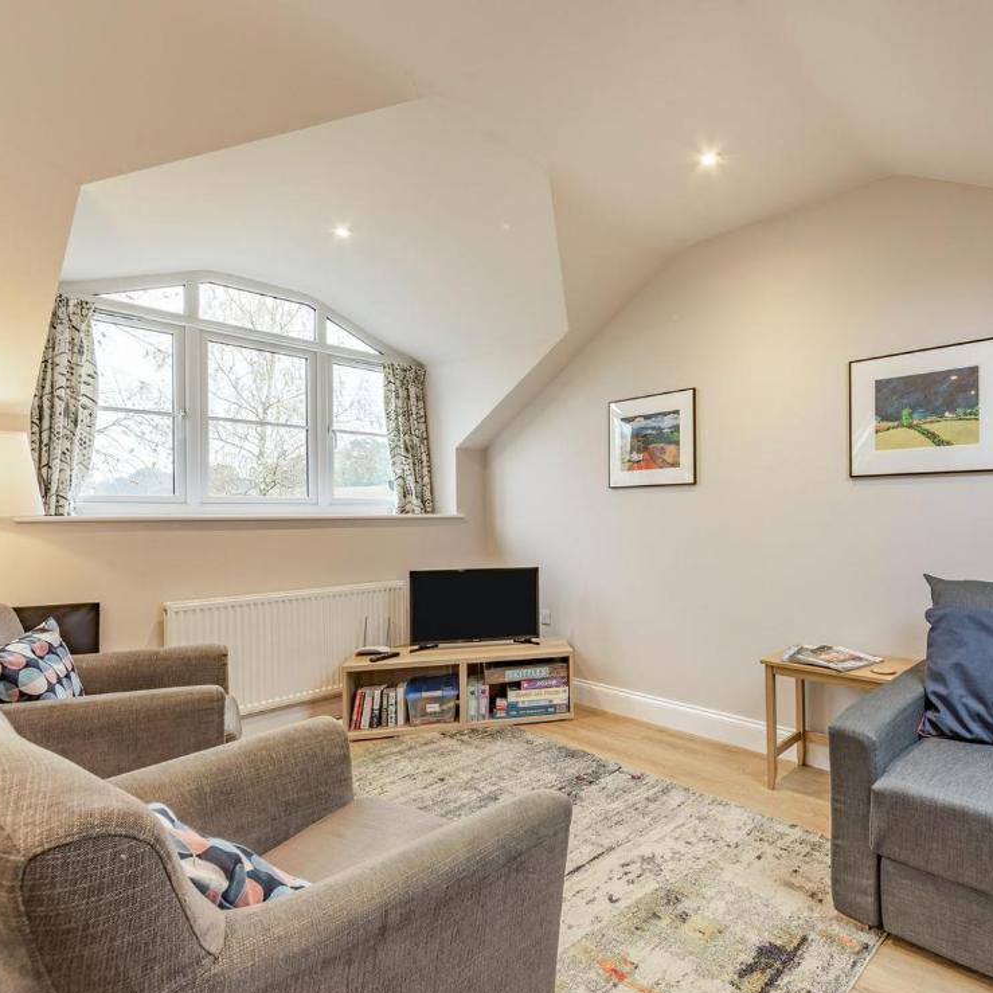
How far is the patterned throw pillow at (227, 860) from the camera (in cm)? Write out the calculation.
Opposite edges: (149, 805), (305, 888)
Real size ≈ 26.2 cm
Apparent size = sqrt((305 - 149)^2 + (888 - 805)^2) = 177 px
Focal length ≈ 610 px
Depth = focal length * real size / apparent size = 610 * 26.2 / 177 = 90.3 cm
